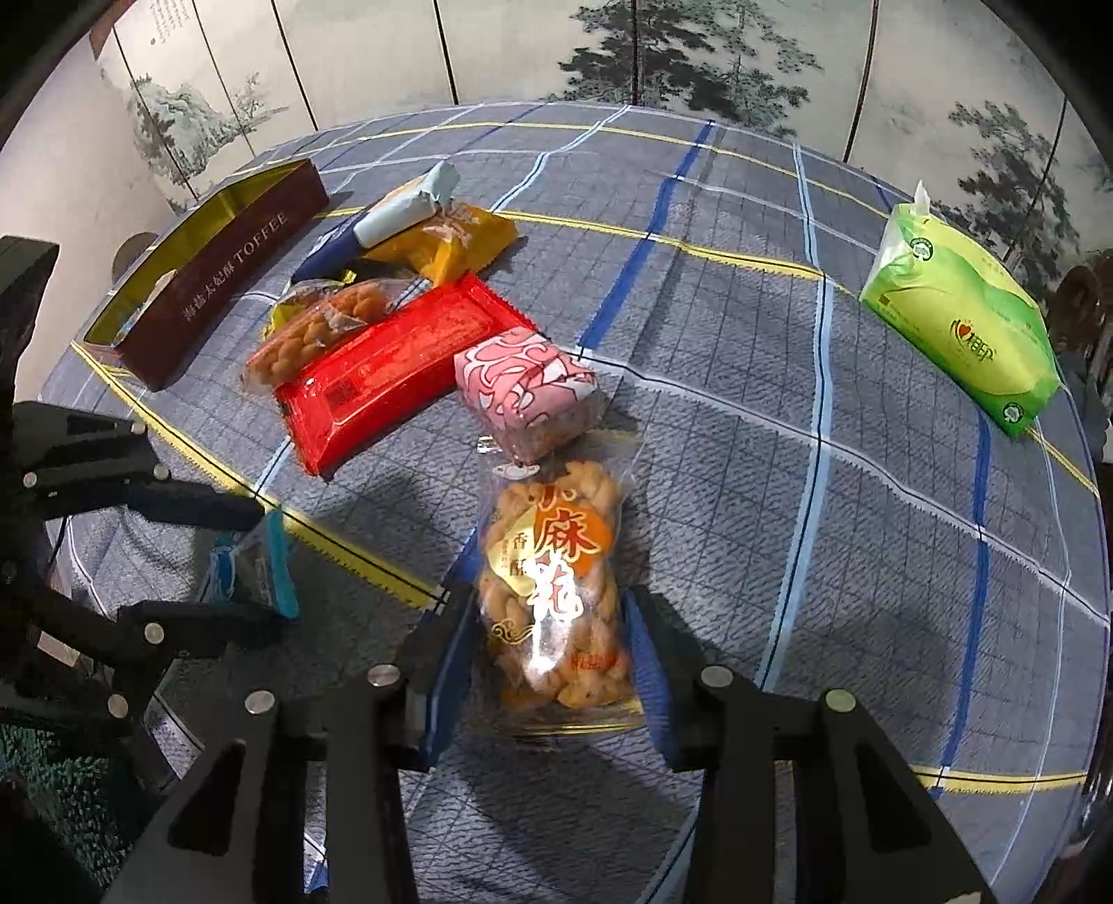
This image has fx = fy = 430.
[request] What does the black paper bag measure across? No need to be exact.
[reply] I'd need a view that shows the black paper bag, and this one doesn't.
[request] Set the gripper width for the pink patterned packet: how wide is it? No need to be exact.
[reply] about 39 mm
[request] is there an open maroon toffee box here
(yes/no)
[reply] yes
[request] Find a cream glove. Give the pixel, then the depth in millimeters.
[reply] I'd need a view that shows the cream glove, and this one doesn't.
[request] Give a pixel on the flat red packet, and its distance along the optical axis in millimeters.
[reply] (396, 361), 161 mm
